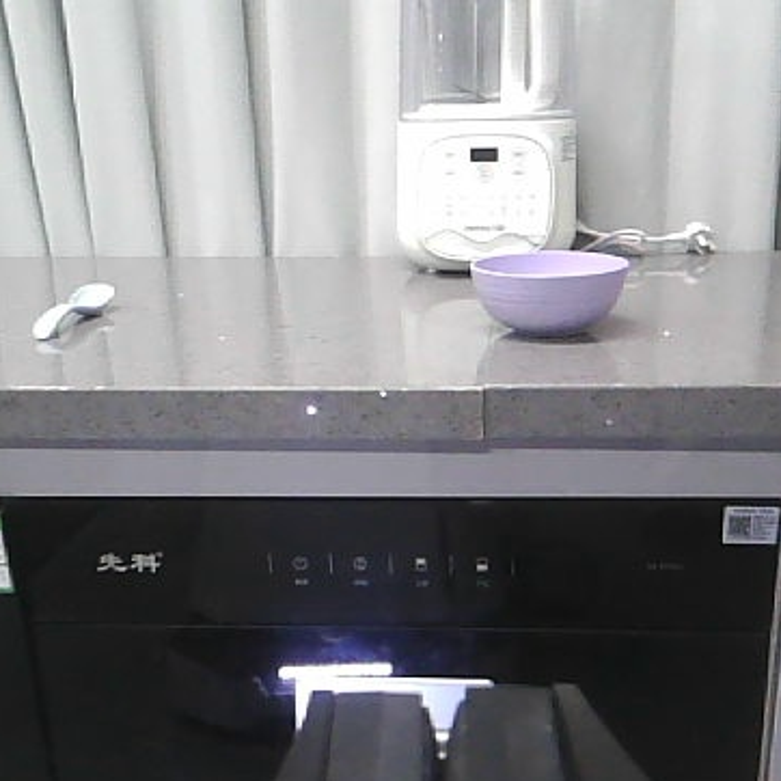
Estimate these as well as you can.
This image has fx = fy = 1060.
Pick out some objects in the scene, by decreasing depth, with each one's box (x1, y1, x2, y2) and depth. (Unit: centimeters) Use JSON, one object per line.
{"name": "white blender", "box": [397, 0, 576, 270], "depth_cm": 113.1}
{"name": "white spoon", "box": [32, 283, 114, 341], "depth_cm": 101.5}
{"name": "purple bowl", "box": [470, 250, 630, 337], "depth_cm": 85.0}

